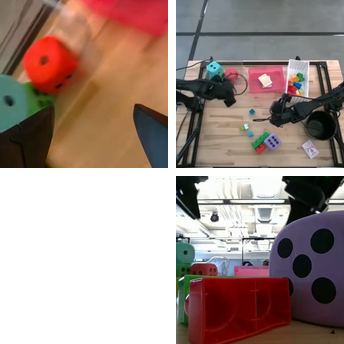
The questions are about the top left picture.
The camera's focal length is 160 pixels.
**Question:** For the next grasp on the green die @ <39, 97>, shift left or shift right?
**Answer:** Confirmed: left.

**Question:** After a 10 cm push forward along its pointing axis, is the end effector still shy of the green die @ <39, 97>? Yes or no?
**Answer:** Yes

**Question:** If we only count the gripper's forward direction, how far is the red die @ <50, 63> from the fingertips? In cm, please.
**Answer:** 15.5 cm ahead.

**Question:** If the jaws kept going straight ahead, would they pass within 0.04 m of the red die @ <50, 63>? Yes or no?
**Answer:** No

